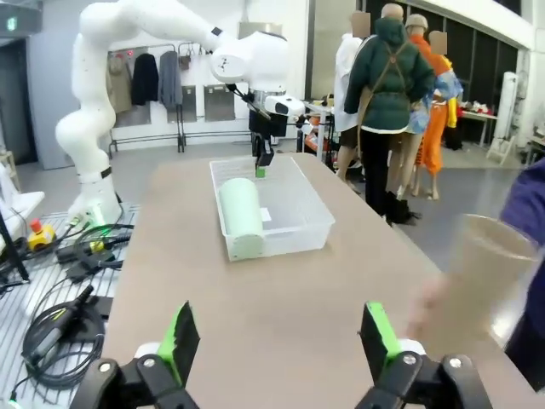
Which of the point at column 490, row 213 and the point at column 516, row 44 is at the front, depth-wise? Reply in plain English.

It looks like the point at column 490, row 213 is nearer.

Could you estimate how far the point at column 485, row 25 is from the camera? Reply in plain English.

About 344 centimetres.

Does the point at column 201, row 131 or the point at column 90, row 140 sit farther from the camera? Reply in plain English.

I think the point at column 201, row 131.

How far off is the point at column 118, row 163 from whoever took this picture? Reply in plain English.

Roughly 347 centimetres.

